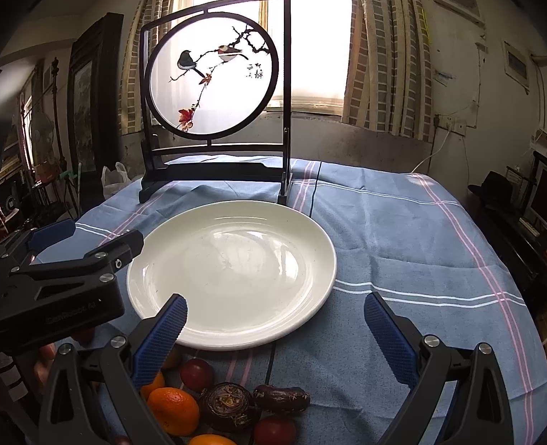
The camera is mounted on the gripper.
**Estimate depth: the dark round fruit at [228, 406]. (Unit: cm) Tell me briefly.**
In this image, the depth of the dark round fruit at [228, 406] is roughly 11.5 cm.

**Estimate depth: the bird screen at [212, 96]. (Unit: cm) Tell me briefly.**
In this image, the depth of the bird screen at [212, 96] is roughly 39.3 cm.

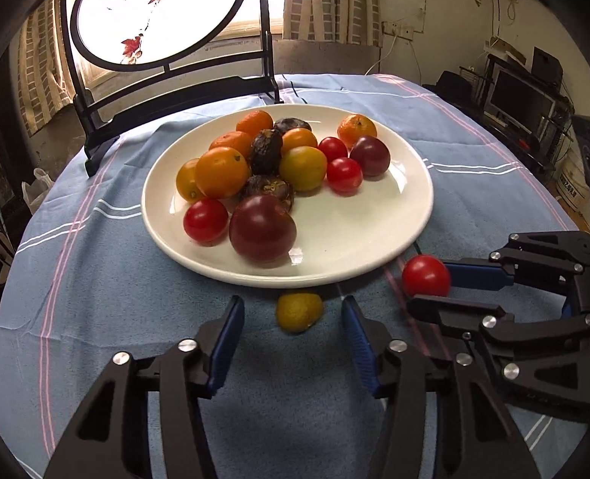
**Estimate depth: the small yellow fruit at [299, 312]. (Unit: cm) Tell me briefly.**
In this image, the depth of the small yellow fruit at [299, 312] is roughly 11.4 cm.

**Estimate depth: the surface at [98, 278]. (Unit: cm) Tell me briefly.**
In this image, the depth of the surface at [98, 278] is roughly 14.1 cm.

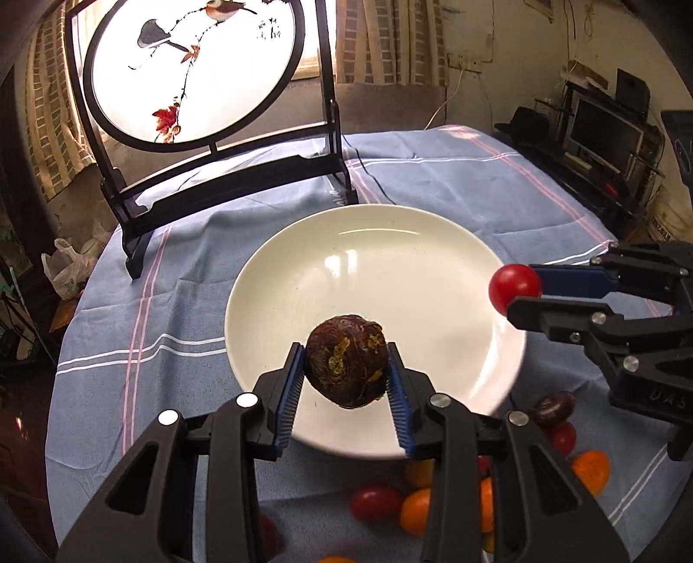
**Estimate depth: the blue cloth at [455, 173]. (Unit: cm) Tell me briefly.**
In this image, the depth of the blue cloth at [455, 173] is roughly 41.8 cm.

**Estimate depth: the white plate at [268, 277]. (Unit: cm) Tell me briefly.**
In this image, the depth of the white plate at [268, 277] is roughly 25.1 cm.

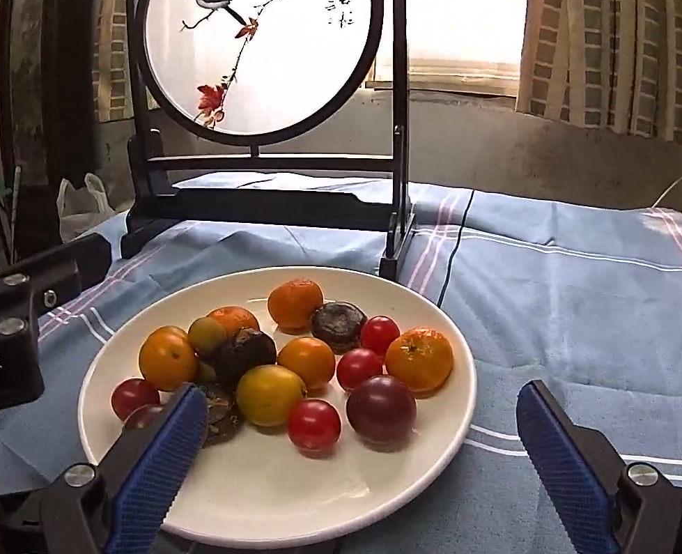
**Estimate depth: the surface at [324, 149]. (Unit: cm) Tell me briefly.**
In this image, the depth of the surface at [324, 149] is roughly 118.9 cm.

**Estimate depth: the surface at [306, 0]. (Unit: cm) Tell me briefly.**
In this image, the depth of the surface at [306, 0] is roughly 38.5 cm.

